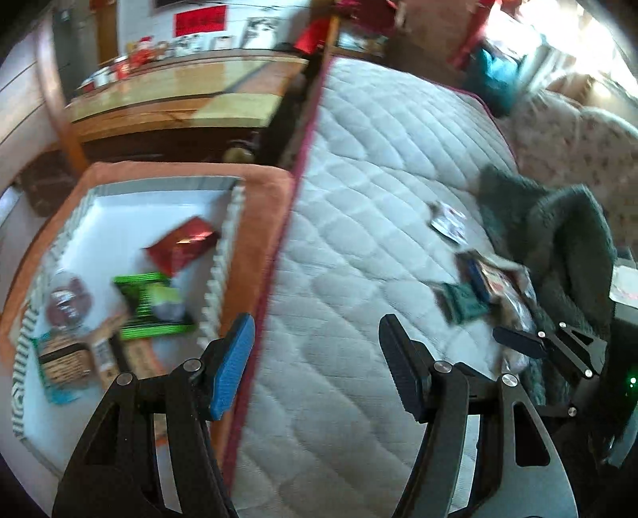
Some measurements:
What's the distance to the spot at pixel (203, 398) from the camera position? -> 6.3 cm
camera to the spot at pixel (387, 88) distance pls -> 43.6 cm
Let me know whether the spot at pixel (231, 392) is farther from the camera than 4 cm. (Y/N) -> Y
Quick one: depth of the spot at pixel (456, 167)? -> 40.7 cm
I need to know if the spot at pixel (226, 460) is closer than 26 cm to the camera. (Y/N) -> Y
